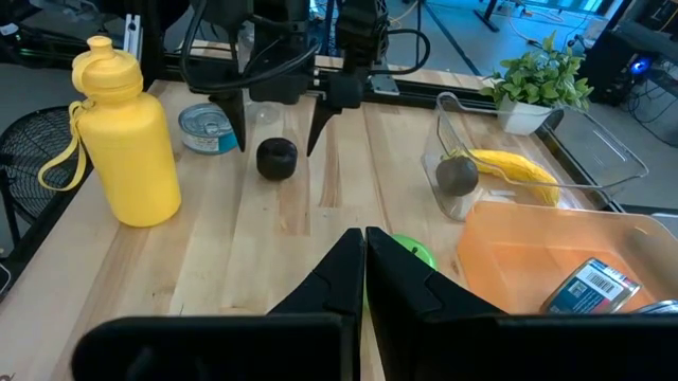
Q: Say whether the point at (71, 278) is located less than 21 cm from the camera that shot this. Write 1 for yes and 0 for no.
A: 0
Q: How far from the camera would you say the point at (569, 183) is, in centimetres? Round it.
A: That's 57 cm.
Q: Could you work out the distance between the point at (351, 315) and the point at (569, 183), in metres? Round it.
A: Best guess: 0.64 m.
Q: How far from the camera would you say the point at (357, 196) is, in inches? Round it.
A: It's roughly 18 in from the lens.
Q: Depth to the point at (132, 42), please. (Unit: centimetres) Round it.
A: Its depth is about 53 cm.
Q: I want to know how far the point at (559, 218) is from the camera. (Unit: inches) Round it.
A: Roughly 17 in.
